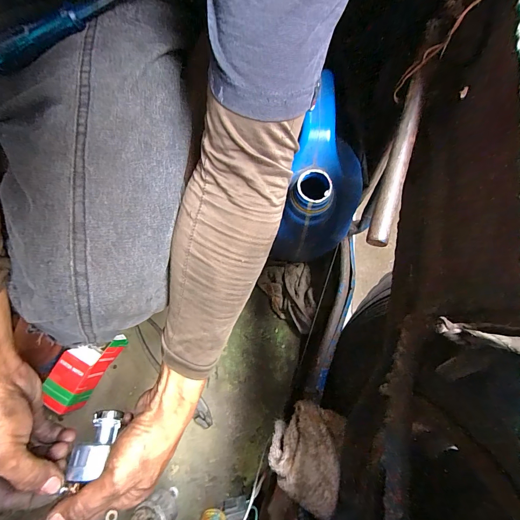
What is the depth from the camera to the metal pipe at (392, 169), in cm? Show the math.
Edge pixels: (422, 70), (376, 247)
Actual span across the line of sight ~ 13.6 cm
Span in the image = sqrt((422 - 376)**2 + (247 - 70)**2) = 183 px
Focal length ~ 310 px
Distance from the camera = focal length * actual span / span in the image = 310 * 13.6 / 183 = 23.0 cm
